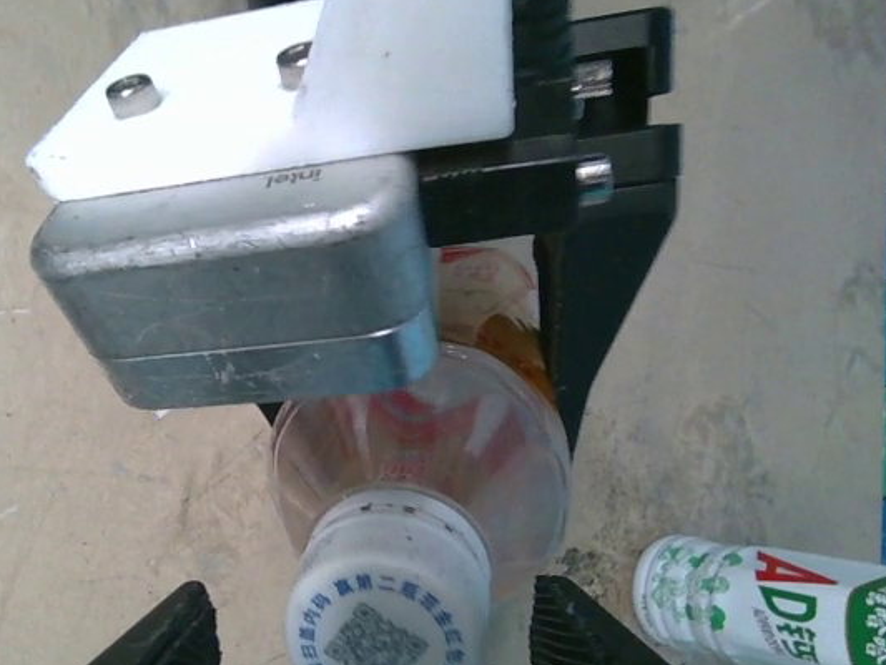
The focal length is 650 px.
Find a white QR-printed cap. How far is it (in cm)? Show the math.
Position in the image: (386, 619)
Edges: (300, 575), (483, 630)
Span in pixels = sqrt((483 - 300)^2 + (630 - 575)^2) = 191 px
Actual span: about 2.7 cm
Distance = focal length * actual span / span in pixels = 650 * 2.7 / 191 = 9.2 cm
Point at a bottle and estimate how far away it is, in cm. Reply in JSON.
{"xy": [803, 619], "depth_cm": 30.2}
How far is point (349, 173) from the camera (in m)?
0.063
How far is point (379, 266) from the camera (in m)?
0.062
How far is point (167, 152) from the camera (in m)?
0.066
